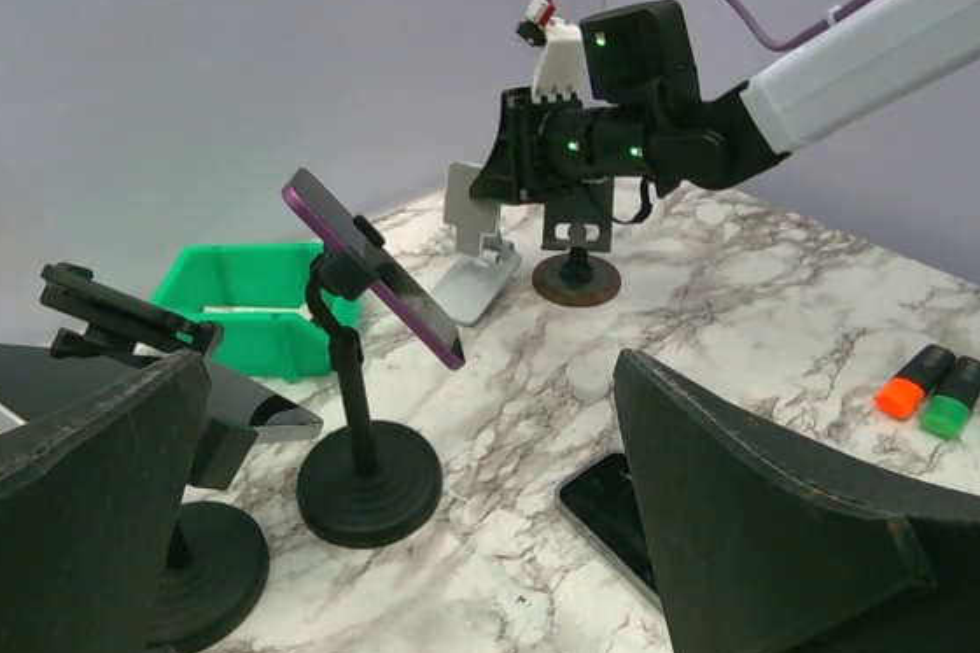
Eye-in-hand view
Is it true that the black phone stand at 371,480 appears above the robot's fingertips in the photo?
no
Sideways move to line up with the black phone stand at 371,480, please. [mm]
left: 46 mm
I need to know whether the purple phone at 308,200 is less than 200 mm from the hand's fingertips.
no
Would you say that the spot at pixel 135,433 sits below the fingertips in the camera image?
yes
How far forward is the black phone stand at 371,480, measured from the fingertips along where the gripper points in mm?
approximately 134 mm
